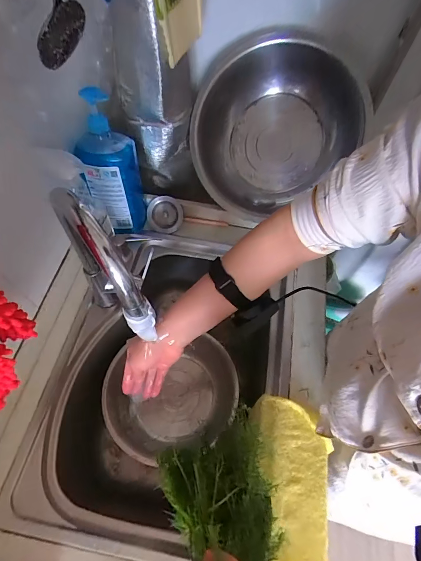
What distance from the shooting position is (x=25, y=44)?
19.26 inches

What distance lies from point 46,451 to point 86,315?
244 millimetres

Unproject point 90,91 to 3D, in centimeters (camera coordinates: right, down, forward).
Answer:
(-19.4, -30.6, 50.5)

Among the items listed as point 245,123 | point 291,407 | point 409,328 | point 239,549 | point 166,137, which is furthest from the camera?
point 245,123

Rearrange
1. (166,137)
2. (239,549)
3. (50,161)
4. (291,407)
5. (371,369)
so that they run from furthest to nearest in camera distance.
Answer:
(166,137) > (291,407) > (50,161) > (371,369) > (239,549)

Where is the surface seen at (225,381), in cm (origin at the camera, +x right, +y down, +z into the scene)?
(3.4, 23.2, 71.8)

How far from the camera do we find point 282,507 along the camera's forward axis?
479mm

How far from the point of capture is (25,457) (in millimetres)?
515

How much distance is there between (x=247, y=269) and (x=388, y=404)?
9.29 inches

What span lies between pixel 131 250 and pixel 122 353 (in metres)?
0.227

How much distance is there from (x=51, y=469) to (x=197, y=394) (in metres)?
0.324

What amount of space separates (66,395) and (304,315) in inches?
19.35

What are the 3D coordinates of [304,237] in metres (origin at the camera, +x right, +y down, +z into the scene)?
(0.119, -0.054, 0.393)

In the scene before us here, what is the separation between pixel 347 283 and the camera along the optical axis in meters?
1.358

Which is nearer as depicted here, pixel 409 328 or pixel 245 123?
pixel 409 328

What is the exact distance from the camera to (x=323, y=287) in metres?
0.727

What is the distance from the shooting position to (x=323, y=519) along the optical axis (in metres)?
0.471

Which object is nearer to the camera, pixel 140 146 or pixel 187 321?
pixel 187 321

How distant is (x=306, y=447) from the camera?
1.710 feet

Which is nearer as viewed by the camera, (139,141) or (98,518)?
(98,518)

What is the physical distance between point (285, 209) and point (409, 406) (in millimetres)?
256

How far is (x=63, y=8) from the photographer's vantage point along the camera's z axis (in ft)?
1.265

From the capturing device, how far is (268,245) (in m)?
0.414
